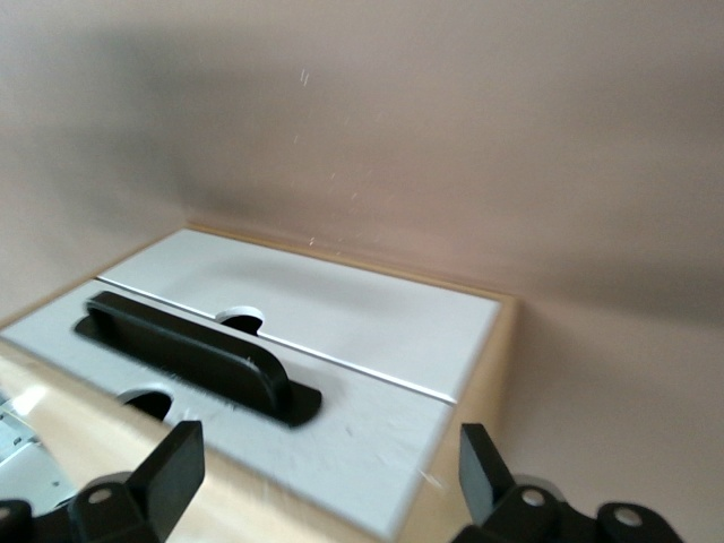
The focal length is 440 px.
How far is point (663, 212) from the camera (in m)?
0.236
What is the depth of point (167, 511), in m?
0.123
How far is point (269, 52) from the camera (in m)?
0.304
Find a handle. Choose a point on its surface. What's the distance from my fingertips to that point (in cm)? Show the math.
Where the fingertips would meet: pixel (336, 432), depth ≈ 16.4 cm
Handle: pixel (194, 356), depth ≈ 26.5 cm
Forward = object depth - fingertip depth = 26.5 - 16.4 = 10.1 cm
Right of the fingertips ≈ -9.3 cm
Down from the fingertips ≈ -0.9 cm
Total distance = √(forward² + right² + down²) = √(10.1² + (-9.3)² + (-0.9)²) = 13.8 cm
